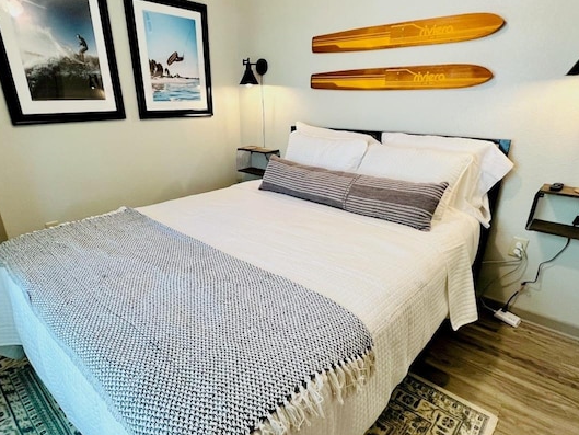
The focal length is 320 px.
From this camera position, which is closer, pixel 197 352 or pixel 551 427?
pixel 197 352

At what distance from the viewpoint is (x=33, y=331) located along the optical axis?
1.25 metres

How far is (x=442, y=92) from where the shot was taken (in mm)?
1935

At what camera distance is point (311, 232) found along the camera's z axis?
1.60 metres

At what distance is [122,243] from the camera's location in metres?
1.52

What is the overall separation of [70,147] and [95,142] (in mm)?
158

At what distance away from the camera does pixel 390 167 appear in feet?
6.29

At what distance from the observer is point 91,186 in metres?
2.45

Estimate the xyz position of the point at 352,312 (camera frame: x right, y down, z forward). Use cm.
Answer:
(20, 30, 100)

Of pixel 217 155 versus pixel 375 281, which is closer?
pixel 375 281

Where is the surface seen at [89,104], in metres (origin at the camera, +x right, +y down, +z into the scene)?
(-1.38, -0.78, 2.32)

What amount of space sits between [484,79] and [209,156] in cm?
232

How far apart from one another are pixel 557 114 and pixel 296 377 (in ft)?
6.06

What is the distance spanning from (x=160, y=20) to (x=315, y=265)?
2371 millimetres

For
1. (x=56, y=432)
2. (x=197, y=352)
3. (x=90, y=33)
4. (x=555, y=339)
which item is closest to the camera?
(x=197, y=352)

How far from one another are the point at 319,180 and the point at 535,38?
1.35 metres

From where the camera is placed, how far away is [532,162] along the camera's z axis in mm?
1714

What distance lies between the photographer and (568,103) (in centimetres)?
155

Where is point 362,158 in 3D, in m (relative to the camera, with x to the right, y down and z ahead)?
(0.49, -0.39, 2.09)

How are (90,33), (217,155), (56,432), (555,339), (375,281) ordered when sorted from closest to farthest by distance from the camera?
(375,281)
(56,432)
(555,339)
(90,33)
(217,155)

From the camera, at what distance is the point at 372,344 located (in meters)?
0.95

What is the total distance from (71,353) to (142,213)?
3.55 ft

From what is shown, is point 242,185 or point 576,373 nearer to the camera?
point 576,373
